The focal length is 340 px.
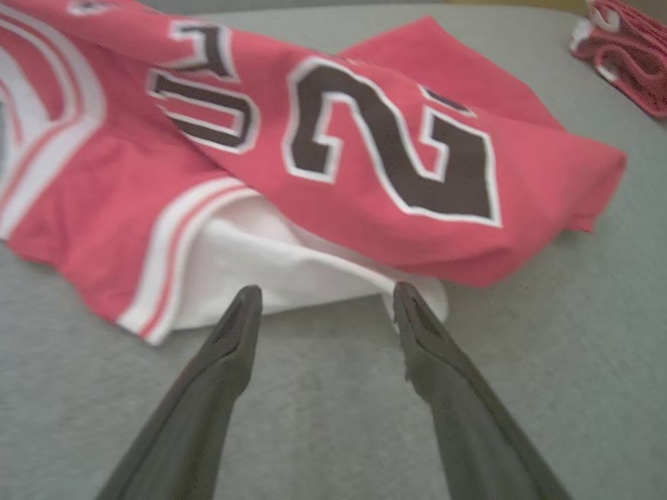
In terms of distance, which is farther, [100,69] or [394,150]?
[100,69]

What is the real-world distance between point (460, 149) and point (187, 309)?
12.4 cm

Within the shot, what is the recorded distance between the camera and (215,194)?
0.14m

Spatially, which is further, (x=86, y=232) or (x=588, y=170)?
(x=588, y=170)

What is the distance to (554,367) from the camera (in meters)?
0.16

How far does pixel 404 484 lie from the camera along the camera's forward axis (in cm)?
12.5

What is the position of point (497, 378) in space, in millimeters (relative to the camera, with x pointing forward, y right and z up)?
(153, 75, -59)

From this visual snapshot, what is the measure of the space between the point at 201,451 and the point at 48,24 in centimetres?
18.5

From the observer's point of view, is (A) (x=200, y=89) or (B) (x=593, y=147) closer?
(A) (x=200, y=89)

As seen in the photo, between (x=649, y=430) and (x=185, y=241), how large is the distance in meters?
0.24

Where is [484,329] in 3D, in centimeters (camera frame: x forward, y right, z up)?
(16.4, 7.3, -3.9)

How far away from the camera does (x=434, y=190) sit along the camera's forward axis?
0.402ft

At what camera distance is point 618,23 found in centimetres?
31.8

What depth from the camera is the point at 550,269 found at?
0.19m

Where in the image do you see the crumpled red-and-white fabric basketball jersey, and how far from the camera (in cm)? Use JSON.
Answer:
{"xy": [367, 139], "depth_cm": 12.3}

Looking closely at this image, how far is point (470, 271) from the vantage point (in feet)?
0.42

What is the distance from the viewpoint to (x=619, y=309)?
0.629 feet

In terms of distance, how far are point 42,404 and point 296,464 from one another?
0.306 feet
